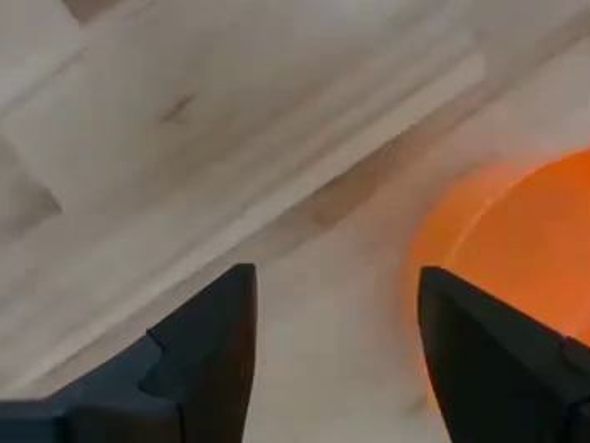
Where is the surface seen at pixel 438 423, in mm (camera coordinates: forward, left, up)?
(250, -65, -92)

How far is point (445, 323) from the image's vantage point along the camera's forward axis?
9.1 cm

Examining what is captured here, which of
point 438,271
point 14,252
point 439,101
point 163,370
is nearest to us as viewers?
point 163,370

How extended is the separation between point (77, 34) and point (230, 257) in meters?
0.092

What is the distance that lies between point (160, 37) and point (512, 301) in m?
0.171

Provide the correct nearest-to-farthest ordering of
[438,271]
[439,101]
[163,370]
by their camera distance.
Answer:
[163,370], [438,271], [439,101]

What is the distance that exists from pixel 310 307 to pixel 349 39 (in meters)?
0.103

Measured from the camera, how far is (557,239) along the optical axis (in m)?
0.222

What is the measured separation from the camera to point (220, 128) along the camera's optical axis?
18.9 centimetres

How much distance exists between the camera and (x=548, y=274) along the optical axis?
0.226 metres

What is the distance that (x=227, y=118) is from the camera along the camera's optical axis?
0.189 m

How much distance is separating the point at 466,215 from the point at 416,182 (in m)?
0.029

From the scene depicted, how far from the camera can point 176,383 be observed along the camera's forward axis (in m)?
0.061

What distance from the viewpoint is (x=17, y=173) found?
177mm

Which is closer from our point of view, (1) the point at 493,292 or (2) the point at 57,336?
(2) the point at 57,336

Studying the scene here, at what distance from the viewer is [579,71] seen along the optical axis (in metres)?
0.218

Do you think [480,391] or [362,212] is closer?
[480,391]

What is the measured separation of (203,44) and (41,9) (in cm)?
5.1

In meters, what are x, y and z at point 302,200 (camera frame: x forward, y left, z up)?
(0.204, -0.003, 0.008)

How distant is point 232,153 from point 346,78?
0.163ft

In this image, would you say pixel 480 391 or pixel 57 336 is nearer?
pixel 480 391

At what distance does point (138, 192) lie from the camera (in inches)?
7.42

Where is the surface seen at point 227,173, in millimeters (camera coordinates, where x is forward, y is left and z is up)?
(194, 24, 17)
